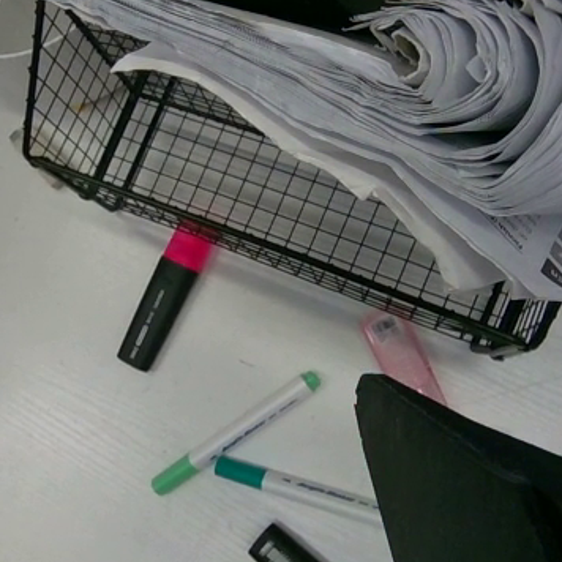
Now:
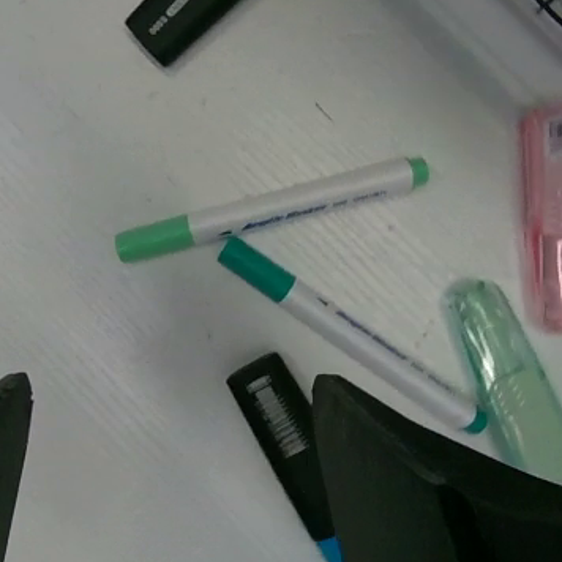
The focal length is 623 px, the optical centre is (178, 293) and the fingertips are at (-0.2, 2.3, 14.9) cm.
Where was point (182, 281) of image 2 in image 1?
[200, 496]
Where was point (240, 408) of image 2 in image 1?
out of view
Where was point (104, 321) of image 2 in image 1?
[163, 536]
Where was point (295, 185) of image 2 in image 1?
[245, 412]
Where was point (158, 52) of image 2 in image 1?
[140, 365]
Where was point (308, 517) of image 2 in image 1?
out of view
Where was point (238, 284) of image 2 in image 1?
[233, 486]
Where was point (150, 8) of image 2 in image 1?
[127, 345]
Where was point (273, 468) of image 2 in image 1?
out of view
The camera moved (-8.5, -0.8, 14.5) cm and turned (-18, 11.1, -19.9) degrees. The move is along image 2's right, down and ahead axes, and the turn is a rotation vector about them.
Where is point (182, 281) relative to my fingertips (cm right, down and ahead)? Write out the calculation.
Same point in image 1: (200, 496)
Lens distortion: small
With the camera's turn undone = (200, 496) rotated by (18, -11.1, 19.9) degrees = (46, 273)
Parallax in x = 46 - 182 = -136 px
Pixels from centre = 46 - 178 = -132 px
Depth = (focal length * move right - pixels from centre * move ahead) / parallax = (623 * (-8.5) - (-132) * 14.5) / (-136) = (-5295.5 - (-1914)) / (-136) = -3381.5 / (-136) = 24.9 cm
Right of the camera = (x - centre x) * depth / focal length = (182 - 178) * 24.9 / 623 = 0.2 cm
Down from the camera = (y - centre y) * depth / focal length = (281 - 293) * 24.9 / 623 = -0.5 cm
From the fingertips = (right, down, depth) - fingertips = (0.2, -0.5, 24.9) - (-0.2, 2.3, 14.9) = (0.4, -2.8, 10.0) cm
Is that point where the fingertips would close? no
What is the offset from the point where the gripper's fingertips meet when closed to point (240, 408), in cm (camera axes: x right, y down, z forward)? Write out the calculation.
Same point in image 1: out of view, so can't triangulate
Depth ~ 24.5 cm
Right of the camera = (x - centre x) * depth / focal length = (240 - 178) * 24.5 / 623 = 2.4 cm
Down from the camera = (y - centre y) * depth / focal length = (408 - 293) * 24.5 / 623 = 4.5 cm
From the fingertips = (right, down, depth) - fingertips = (2.4, 4.5, 24.5) - (-0.2, 2.3, 14.9) = (2.6, 2.2, 9.6) cm
Is that point where the fingertips would close? no
